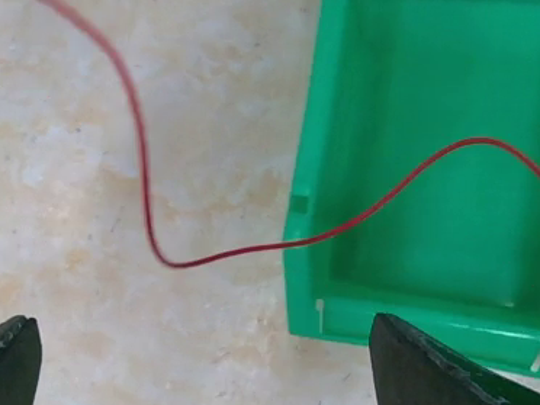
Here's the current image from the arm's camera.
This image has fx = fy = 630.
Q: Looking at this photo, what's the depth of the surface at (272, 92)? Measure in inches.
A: 13.0 inches
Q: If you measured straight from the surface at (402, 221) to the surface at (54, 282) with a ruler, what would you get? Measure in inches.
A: 7.5 inches
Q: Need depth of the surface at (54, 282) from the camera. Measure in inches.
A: 13.5 inches
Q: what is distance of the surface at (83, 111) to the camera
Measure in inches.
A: 13.8 inches
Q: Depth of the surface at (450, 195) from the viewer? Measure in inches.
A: 12.1 inches
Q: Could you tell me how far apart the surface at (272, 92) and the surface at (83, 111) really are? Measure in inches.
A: 4.2 inches
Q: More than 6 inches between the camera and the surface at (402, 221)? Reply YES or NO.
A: YES
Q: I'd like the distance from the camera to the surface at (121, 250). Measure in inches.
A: 13.3 inches
